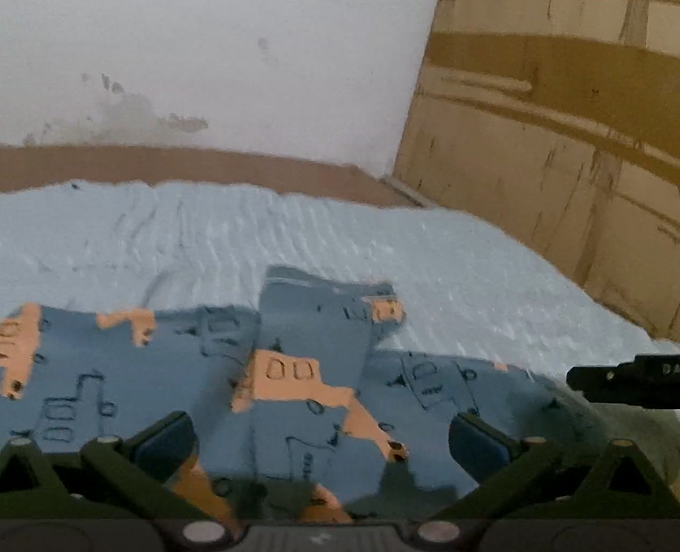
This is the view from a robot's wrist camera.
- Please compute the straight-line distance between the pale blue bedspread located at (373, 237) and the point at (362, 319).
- 0.272 m
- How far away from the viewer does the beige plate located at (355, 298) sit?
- beige plate not visible
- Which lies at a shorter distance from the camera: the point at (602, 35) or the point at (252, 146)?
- the point at (602, 35)
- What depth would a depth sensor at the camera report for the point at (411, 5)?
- 1.305 m
